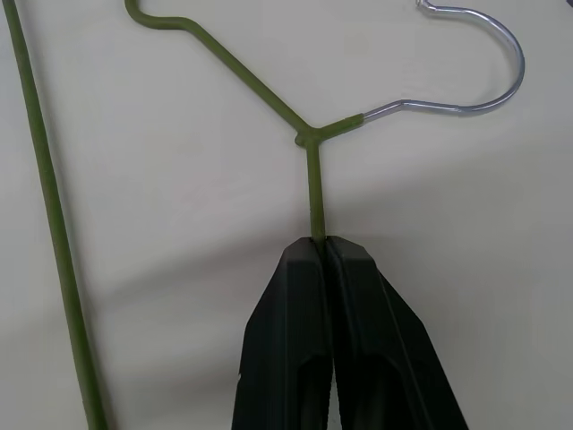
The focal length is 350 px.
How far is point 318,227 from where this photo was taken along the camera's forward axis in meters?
0.10

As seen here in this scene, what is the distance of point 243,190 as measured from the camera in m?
0.11

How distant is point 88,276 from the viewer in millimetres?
102

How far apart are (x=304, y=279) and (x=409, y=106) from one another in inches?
2.84

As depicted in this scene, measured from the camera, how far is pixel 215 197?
10.8 cm

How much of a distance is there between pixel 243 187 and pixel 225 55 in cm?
4.6

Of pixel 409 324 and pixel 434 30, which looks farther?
pixel 434 30

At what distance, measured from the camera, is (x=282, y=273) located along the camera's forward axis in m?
0.07

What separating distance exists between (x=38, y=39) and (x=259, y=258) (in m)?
0.11

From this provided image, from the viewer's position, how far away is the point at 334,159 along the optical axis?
109 millimetres

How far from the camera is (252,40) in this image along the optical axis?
0.391ft

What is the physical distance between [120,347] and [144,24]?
0.11 meters

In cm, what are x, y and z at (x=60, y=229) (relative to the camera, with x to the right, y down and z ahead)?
(-6.7, 0.4, 10.4)

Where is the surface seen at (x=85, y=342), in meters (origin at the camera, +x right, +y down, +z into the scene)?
(-0.055, 0.035, 0.097)

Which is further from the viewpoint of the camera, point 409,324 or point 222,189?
point 222,189

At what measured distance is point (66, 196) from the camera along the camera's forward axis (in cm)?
10.9

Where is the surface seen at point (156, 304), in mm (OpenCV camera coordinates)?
(-36, 25, 100)

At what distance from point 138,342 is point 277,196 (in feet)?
0.19

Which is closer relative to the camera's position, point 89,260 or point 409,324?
point 409,324

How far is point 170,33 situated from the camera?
0.12 meters

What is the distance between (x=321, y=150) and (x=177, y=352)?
7.2 cm
